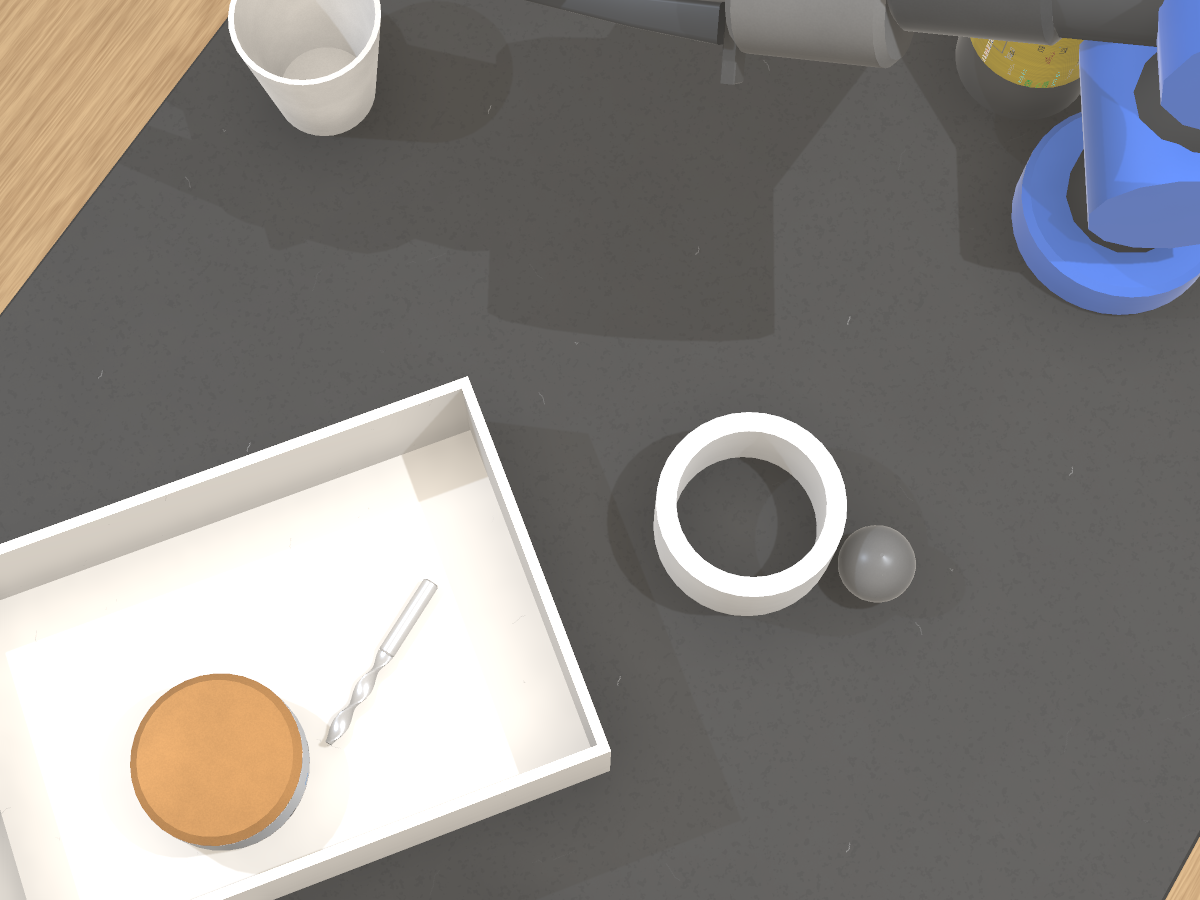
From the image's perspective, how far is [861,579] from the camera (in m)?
1.017

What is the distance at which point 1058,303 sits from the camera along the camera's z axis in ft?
3.589

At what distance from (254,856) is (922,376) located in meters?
0.431

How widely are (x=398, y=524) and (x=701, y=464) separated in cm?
16.2

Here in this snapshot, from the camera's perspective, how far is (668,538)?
1007 millimetres

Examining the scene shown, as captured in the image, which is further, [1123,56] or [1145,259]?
[1145,259]

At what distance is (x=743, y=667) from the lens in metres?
1.038

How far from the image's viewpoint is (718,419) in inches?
40.35

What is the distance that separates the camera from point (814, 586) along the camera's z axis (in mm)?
1050

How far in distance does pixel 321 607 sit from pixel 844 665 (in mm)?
273

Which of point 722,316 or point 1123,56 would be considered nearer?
point 1123,56

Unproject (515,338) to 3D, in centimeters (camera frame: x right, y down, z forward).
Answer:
(-4.6, -6.0, 108.8)

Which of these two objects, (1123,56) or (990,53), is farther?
(990,53)

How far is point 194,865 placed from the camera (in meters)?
1.006

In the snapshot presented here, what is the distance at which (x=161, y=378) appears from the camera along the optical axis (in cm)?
108.1

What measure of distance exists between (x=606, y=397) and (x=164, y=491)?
241mm

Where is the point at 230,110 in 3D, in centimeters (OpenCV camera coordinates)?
(-20.7, -19.0, 112.5)

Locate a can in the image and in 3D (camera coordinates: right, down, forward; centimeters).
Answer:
(220, 762), at (-18.6, 15.3, 98.6)
